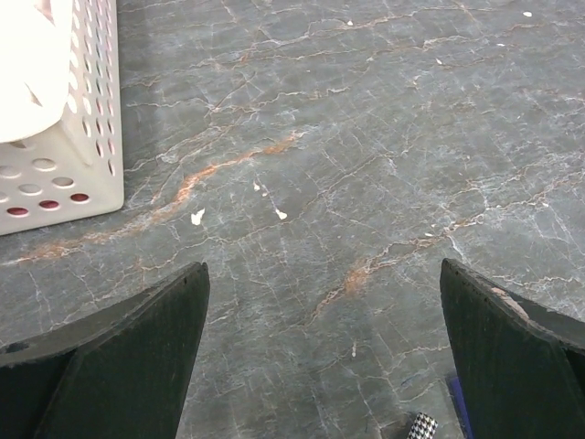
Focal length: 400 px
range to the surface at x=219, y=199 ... 237 millimetres
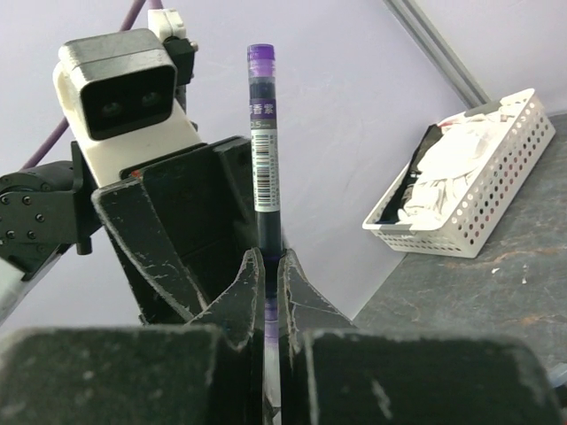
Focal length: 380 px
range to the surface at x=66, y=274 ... 593 millimetres
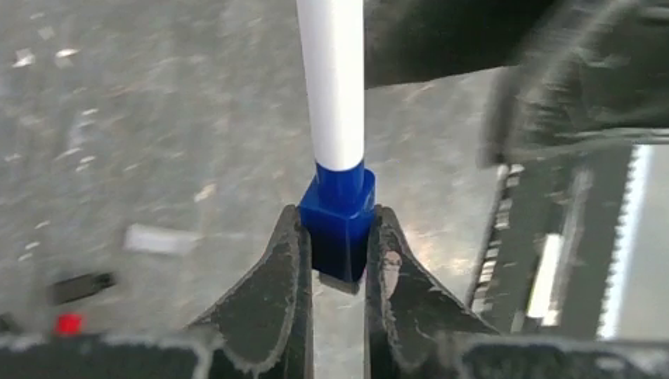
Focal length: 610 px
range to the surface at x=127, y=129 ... 400 millimetres
